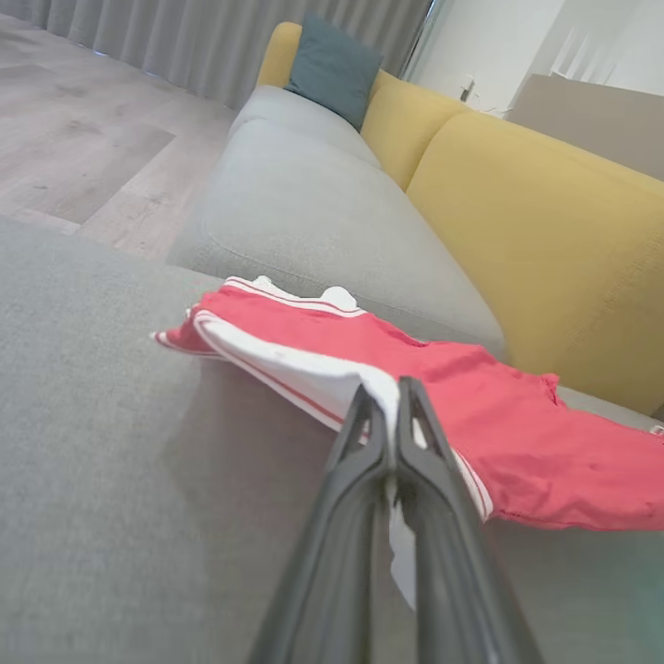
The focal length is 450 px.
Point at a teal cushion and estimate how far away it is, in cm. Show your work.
Location: (334, 70)
Endpoints: (297, 50), (369, 91)
Span in pixels = √((369 − 297)² + (91 − 50)²) = 83 px
Physical span ≈ 43.8 cm
Depth = focal length × physical span ÷ span in pixels = 450 × 43.8 ÷ 83 = 237.5 cm
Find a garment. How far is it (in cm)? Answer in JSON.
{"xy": [563, 468], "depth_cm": 30.4}
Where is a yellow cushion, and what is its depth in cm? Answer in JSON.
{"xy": [612, 268], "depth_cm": 71.5}
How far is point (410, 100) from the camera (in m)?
1.929
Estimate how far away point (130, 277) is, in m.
0.386
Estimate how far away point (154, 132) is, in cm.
203.2
